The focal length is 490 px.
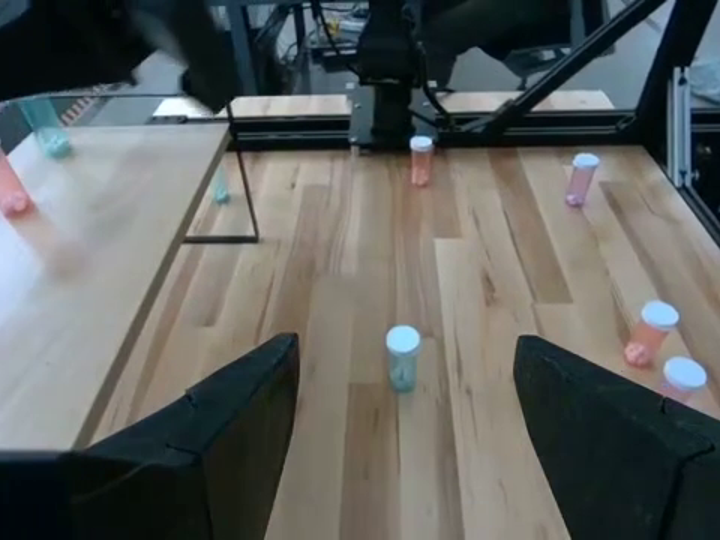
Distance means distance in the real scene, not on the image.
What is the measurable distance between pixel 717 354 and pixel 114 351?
18.91 inches

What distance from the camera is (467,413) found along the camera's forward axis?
39.5cm

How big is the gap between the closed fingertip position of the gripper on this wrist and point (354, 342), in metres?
0.346

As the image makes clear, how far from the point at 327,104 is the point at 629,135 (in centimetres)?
45.0

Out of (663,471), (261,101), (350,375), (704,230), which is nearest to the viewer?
(663,471)

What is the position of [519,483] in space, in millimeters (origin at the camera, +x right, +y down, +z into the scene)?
(118, 158, 353)

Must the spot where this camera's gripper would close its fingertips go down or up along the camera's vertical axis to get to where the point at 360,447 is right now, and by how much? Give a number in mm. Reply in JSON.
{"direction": "down", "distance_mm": 119}

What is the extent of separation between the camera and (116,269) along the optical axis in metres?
0.320

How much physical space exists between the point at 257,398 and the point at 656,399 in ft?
0.202

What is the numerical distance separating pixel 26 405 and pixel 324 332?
0.828 feet

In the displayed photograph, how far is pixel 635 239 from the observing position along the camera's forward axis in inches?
21.03

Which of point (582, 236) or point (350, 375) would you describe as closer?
point (350, 375)

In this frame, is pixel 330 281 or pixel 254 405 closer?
pixel 254 405

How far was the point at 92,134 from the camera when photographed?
0.446 meters

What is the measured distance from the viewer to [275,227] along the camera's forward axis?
578 millimetres

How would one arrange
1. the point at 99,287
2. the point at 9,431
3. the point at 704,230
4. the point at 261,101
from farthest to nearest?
the point at 261,101
the point at 704,230
the point at 99,287
the point at 9,431

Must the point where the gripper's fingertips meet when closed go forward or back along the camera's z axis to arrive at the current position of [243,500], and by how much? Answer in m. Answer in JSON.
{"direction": "back", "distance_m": 0.038}

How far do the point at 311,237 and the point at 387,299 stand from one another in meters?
0.129

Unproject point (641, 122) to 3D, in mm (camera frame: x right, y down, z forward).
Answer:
(385, -202, 652)

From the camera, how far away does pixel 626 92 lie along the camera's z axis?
0.764m

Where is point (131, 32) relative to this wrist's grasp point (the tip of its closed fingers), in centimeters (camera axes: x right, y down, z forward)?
(-11.1, -12.2, 10.0)

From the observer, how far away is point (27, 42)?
196 millimetres

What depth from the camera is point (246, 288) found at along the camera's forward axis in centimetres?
50.8

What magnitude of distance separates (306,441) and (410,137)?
1.449ft

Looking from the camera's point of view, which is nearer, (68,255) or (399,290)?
(68,255)

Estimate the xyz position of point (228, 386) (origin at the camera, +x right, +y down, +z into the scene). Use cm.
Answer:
(-2.1, 1.8, 7.7)

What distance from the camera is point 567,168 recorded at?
638mm
